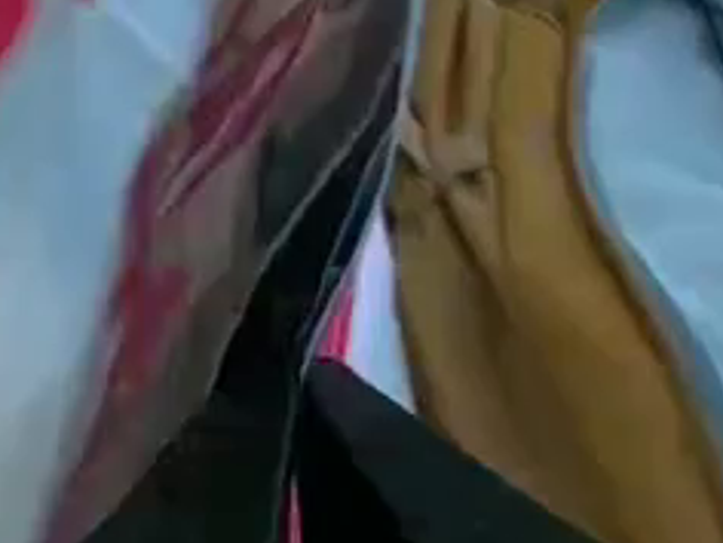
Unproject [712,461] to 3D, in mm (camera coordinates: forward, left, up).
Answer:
(305, -98, -54)

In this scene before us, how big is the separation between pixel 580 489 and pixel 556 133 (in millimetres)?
122

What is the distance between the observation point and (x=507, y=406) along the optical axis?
1.077ft

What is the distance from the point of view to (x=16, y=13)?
0.28m

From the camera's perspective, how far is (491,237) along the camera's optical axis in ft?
1.09

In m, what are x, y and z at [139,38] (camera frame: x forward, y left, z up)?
(0.300, 0.069, 0.073)

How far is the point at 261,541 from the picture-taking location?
0.07 m

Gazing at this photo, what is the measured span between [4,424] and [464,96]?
19.5 cm

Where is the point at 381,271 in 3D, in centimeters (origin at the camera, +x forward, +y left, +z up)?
(33.6, -0.5, 0.0)

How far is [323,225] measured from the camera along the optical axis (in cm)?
11.0

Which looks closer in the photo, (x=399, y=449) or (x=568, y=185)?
(x=399, y=449)

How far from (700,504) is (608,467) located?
2.6 centimetres

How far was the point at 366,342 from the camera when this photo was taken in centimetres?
31.7

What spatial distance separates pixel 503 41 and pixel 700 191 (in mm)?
137

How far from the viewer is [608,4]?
0.43 m

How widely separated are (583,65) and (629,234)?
0.260 ft

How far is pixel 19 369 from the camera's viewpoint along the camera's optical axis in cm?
24.6

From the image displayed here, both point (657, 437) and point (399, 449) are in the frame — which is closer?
point (399, 449)

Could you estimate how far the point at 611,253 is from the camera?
33.4cm

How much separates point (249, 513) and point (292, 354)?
0.03 meters
